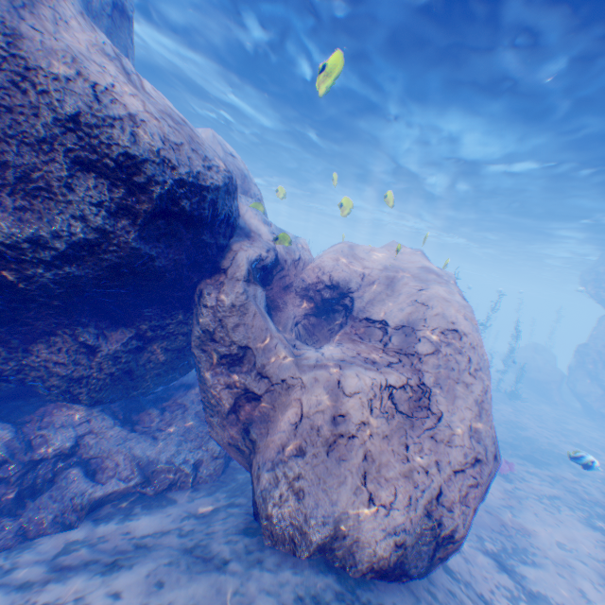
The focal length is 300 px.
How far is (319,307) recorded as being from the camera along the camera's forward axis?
7.74 m

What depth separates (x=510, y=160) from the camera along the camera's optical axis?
14.1 m

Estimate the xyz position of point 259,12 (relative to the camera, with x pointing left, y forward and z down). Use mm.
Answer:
(1325, 9320, -8927)

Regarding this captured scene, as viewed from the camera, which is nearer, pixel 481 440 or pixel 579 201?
pixel 481 440

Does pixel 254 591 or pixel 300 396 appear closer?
pixel 254 591

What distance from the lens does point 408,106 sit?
12055 mm

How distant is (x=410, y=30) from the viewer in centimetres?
852

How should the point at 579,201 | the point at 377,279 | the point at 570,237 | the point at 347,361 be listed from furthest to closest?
the point at 570,237
the point at 579,201
the point at 377,279
the point at 347,361

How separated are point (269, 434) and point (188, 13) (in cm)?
1336

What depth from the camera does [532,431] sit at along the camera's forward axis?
16.9 meters

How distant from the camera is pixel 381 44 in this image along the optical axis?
930cm

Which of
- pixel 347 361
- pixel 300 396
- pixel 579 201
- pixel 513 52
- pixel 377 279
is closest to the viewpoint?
pixel 300 396

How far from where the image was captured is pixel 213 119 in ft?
61.3

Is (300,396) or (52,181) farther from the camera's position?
(300,396)

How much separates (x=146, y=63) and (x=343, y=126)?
31.9 feet

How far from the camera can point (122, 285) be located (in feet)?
15.4

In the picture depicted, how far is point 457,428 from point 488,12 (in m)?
9.73

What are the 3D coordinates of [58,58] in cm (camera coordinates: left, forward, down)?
(272, 336, -272)

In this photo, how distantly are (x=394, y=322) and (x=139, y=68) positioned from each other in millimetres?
17556

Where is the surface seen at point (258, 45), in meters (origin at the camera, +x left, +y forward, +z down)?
(1.57, 10.84, -9.19)

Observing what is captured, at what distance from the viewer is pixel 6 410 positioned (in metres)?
5.96

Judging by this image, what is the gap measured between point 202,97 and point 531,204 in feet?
66.5

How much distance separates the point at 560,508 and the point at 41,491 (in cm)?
1461
